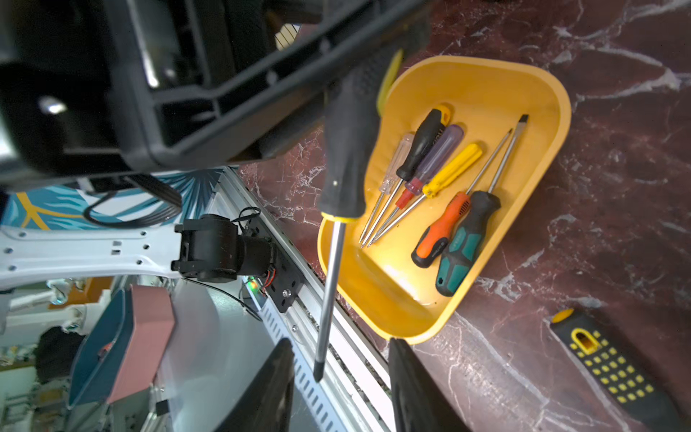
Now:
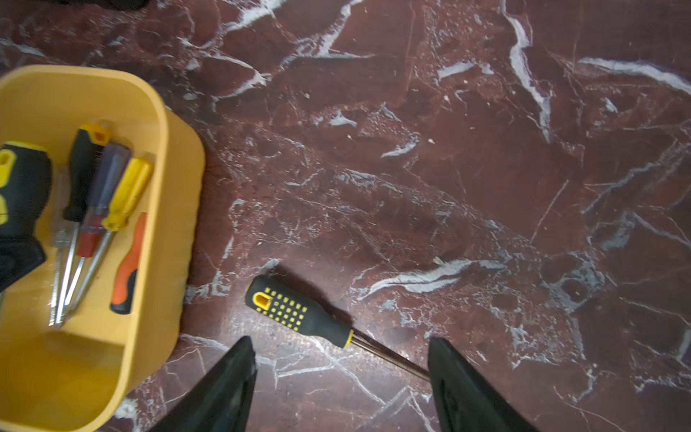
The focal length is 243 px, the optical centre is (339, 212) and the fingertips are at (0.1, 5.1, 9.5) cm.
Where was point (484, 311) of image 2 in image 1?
out of view
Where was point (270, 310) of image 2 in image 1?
[592, 358]
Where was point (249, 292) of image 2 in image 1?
[568, 323]
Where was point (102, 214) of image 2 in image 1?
[423, 180]
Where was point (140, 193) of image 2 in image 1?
[460, 174]
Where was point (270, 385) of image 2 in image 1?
[531, 419]
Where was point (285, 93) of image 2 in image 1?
out of view
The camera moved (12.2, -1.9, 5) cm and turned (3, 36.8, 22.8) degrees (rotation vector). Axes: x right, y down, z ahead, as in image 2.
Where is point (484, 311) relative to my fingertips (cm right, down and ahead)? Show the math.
Same point in image 1: out of view, so can't triangulate
Depth by eye: about 20.7 cm
Right of the camera: about 12.4 cm
Down from the camera: about 7.9 cm
From the fingertips = (right, down, depth) - fingertips = (12.4, 7.9, 20.7) - (0.1, 5.1, 9.5) = (12.3, 2.8, 11.2) cm
Between the fingers? no
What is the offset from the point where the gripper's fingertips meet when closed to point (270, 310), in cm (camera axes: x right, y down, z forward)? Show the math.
Same point in image 1: (592, 358)
Lens distortion: small
Without the rotation = (592, 358) rotated by (-3, -36.8, -22.8) degrees = (407, 273)
Parallax in x = 407 - 270 = 137 px
Pixels from centre = 407 - 339 = 68 px
Depth = (focal length * move right - pixels from centre * move ahead) / parallax = (243 * 12.2 - 68 * 5) / 137 = (2964.6 - 340) / 137 = 2624.6 / 137 = 19.2 cm
Right of the camera: about -5.4 cm
Down from the camera: about 7.2 cm
From the fingertips = (right, down, depth) - fingertips = (-5.4, 7.2, 19.2) - (0.1, 5.1, 9.5) = (-5.5, 2.1, 9.7) cm
Between the fingers? no
